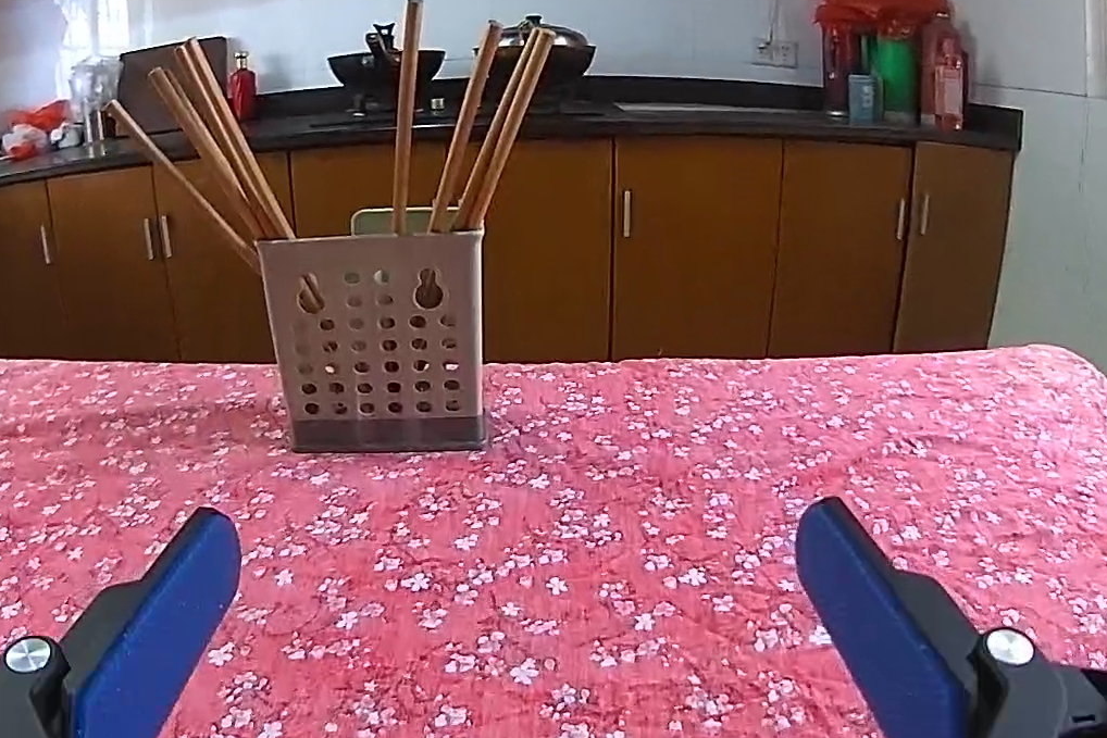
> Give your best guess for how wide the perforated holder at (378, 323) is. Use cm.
12.8 centimetres
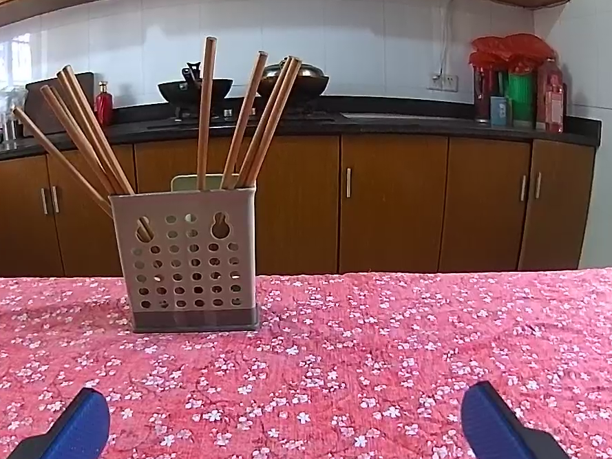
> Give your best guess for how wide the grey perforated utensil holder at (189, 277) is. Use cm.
12.8 centimetres
